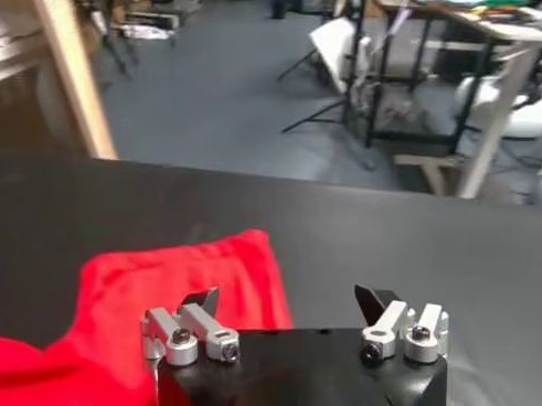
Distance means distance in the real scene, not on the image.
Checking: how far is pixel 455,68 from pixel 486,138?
about 7.6 ft
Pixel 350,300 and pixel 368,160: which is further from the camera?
pixel 368,160
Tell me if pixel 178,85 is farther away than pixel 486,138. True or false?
true
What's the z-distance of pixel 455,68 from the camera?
about 10.7 ft
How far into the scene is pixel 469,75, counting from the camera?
about 10.7 ft
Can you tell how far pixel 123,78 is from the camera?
about 9.9 ft
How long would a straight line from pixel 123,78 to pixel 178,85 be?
about 1.6 ft
